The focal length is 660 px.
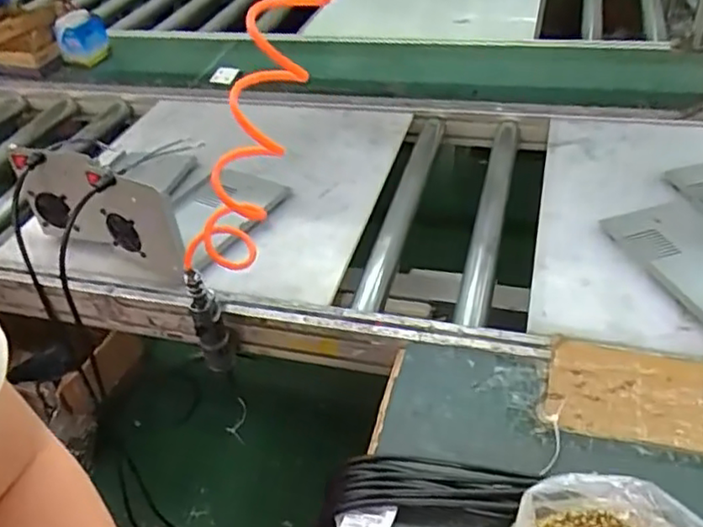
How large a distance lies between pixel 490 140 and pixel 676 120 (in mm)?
346

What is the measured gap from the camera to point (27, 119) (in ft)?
5.14

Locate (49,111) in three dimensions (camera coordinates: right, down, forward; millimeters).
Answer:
(-712, -358, 1541)

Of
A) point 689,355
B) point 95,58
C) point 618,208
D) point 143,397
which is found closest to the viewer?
point 689,355

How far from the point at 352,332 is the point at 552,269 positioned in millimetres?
306

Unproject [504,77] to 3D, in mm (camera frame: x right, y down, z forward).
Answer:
(328, -398, 1416)

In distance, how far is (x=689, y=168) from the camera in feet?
3.60

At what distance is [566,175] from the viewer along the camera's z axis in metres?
1.11

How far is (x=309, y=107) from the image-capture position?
4.679 feet

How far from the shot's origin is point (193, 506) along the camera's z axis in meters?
1.52

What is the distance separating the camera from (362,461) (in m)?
0.72

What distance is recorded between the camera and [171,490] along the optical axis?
5.130 feet

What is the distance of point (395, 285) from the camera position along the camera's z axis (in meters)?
1.28

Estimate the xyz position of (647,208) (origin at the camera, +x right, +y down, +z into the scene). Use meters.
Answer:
(0.458, -0.084, 1.026)

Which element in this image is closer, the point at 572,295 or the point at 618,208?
the point at 572,295

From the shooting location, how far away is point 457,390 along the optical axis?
795mm

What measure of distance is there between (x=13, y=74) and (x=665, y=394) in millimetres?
1545

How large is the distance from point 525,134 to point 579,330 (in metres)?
0.59

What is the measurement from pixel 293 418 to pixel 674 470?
3.572 ft

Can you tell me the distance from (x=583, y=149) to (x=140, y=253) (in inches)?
30.15

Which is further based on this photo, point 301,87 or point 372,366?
point 301,87

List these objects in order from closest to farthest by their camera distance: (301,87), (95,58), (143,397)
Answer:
(301,87) < (95,58) < (143,397)

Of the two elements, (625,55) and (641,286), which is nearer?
(641,286)
